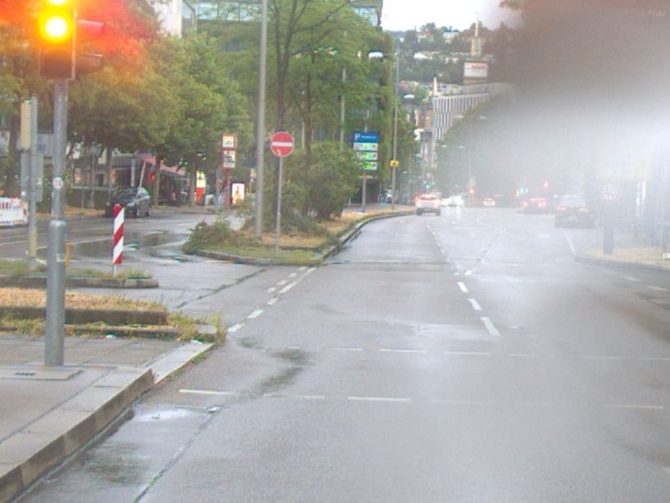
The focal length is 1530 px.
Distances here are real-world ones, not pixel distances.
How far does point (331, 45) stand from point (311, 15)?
1761 mm

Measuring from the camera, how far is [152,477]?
29.2 feet

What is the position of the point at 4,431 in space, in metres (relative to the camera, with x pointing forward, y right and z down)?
(9.46, -2.00, 1.04)

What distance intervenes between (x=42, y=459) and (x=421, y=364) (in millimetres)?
6988

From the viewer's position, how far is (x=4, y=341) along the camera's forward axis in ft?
53.6

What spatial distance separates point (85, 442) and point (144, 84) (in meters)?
71.9

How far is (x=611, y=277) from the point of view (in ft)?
111

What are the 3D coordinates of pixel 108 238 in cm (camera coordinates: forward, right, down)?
(2780, -406, -23)

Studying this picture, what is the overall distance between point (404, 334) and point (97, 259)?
10511mm

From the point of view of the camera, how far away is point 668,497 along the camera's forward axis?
835cm

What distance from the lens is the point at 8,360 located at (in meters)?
14.1

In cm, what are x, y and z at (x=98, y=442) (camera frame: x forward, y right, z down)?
(1029, -156, 120)

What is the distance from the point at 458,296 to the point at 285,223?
22.4 metres

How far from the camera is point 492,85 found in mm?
41776

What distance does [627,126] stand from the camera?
41.3 m

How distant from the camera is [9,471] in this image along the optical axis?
8.15 meters

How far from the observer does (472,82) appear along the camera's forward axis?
137 feet
